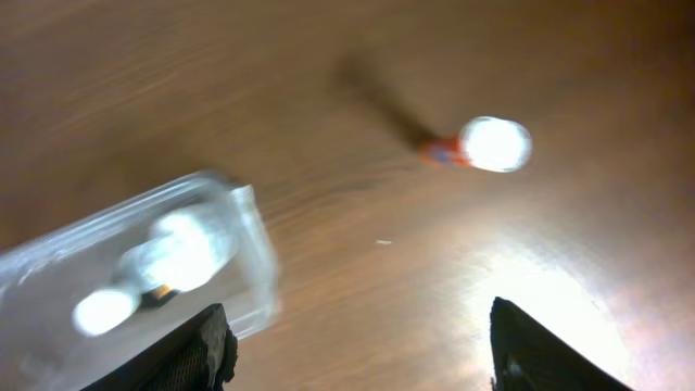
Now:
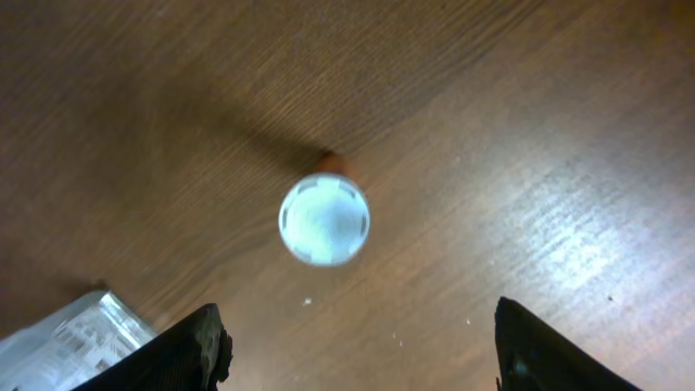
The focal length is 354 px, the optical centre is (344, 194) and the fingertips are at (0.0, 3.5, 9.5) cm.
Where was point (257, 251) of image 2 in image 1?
[362, 192]
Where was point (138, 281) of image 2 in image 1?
[263, 187]
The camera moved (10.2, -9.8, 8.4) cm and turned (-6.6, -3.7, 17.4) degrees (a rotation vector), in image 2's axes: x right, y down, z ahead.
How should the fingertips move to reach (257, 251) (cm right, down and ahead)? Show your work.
Same point in image 1: (362, 192)
Lens distortion: small
Corrected for the turn = (362, 192) rotated by (6.6, 3.7, -17.4) degrees = (377, 143)
Disparity in x = 377 - 257 = 120 px
Pixels from centre = 377 - 344 = 33 px
Depth = (focal length * move right - pixels from centre * move ahead) / disparity = (354 * 10.2 - 33 * 8.4) / 120 = (3610.8 - 277.2) / 120 = 3333.6 / 120 = 27.8 cm
Right of the camera = (x - centre x) * depth / focal length = (257 - 344) * 27.8 / 354 = -6.8 cm
Down from the camera = (y - centre y) * depth / focal length = (251 - 194) * 27.8 / 354 = 4.5 cm
Offset = (right, down, depth) - fingertips = (-6.8, 4.5, 27.8) - (0.0, 3.5, 9.5) = (-6.8, 1.0, 18.3) cm
Is that point where the fingertips would close? no
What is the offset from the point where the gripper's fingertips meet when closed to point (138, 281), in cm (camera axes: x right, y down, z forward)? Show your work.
Same point in image 1: (263, 187)
Lens distortion: small
Corrected for the turn = (263, 187) rotated by (6.6, 3.7, -17.4) degrees = (282, 168)
Disparity in x = 282 - 138 = 144 px
Pixels from centre = 282 - 344 = -62 px
Depth = (focal length * move right - pixels from centre * move ahead) / disparity = (354 * 10.2 - (-62) * 8.4) / 144 = (3610.8 - (-520.8)) / 144 = 4131.6 / 144 = 28.7 cm
Right of the camera ≈ -16.9 cm
Down from the camera ≈ 7.2 cm
Offset = (right, down, depth) - fingertips = (-16.9, 7.2, 28.7) - (0.0, 3.5, 9.5) = (-16.9, 3.7, 19.2) cm
Is that point where the fingertips would close? no
